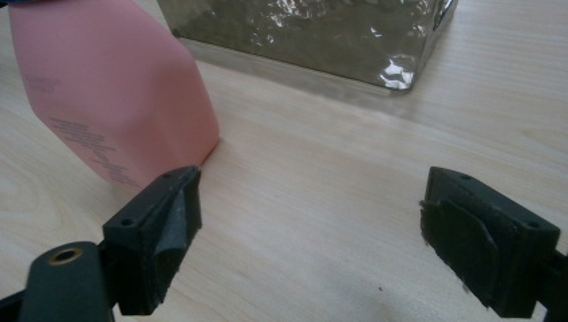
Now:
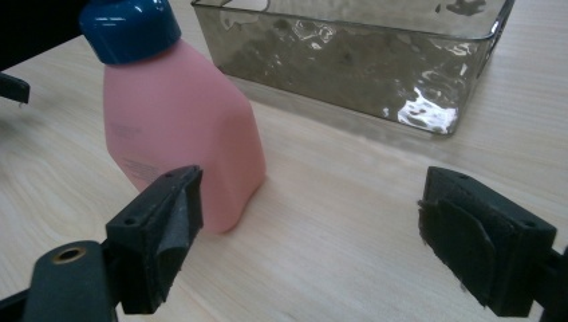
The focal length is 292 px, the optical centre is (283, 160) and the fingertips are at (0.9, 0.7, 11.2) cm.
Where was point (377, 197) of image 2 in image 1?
[333, 154]
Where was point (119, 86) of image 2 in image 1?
[30, 29]
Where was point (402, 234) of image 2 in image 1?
[356, 188]
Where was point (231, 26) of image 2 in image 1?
out of view
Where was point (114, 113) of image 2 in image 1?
[28, 62]
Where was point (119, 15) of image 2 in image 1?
out of view
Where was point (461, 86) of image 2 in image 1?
[419, 42]
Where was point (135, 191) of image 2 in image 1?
[75, 156]
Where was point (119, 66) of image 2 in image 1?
[27, 4]
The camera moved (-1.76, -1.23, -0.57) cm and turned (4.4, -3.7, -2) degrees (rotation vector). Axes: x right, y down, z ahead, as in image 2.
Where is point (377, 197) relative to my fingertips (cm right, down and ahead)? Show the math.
Same point in image 1: (333, 154)
Lens distortion: small
With the camera's turn undone = (333, 154) rotated by (-4.4, 3.7, 2) degrees = (353, 179)
Shift in x = 353 − 377 = -24 px
Pixels from centre = 353 − 283 = 70 px
Depth = (focal length × move right − pixels from centre × move ahead) / shift = (292 × (-1.76) − 70 × (-0.57)) / (-24) = (-513.92 − (-39.9)) / (-24) = -474.02 / (-24) = 19.8 cm
Right of the camera = (x − centre x) × depth / focal length = (377 − 283) × 19.8 / 292 = 6.4 cm
Down from the camera = (y − centre y) × depth / focal length = (197 − 160) × 19.8 / 292 = 2.5 cm
Offset = (right, down, depth) − fingertips = (6.4, 2.5, 19.8) − (0.9, 0.7, 11.2) = (5.5, 1.8, 8.6) cm
Between the fingers? no
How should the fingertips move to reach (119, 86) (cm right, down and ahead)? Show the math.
Same point in image 1: (30, 29)
Lens distortion: small
With the camera's turn undone = (30, 29) rotated by (-4.4, 3.7, 2) degrees = (72, 53)
Shift in x = 72 − 119 = -47 px
Pixels from centre = 72 − 283 = -211 px
Depth = (focal length × move right − pixels from centre × move ahead) / shift = (292 × (-1.76) − (-211) × (-0.57)) / (-47) = (-513.92 − 120.27) / (-47) = -634.19 / (-47) = 13.5 cm
Right of the camera = (x − centre x) × depth / focal length = (119 − 283) × 13.5 / 292 = -7.6 cm
Down from the camera = (y − centre y) × depth / focal length = (86 − 160) × 13.5 / 292 = -3.4 cm
Offset = (right, down, depth) − fingertips = (-7.6, -3.4, 13.5) − (0.9, 0.7, 11.2) = (-8.5, -4.1, 2.3) cm
Between the fingers? no
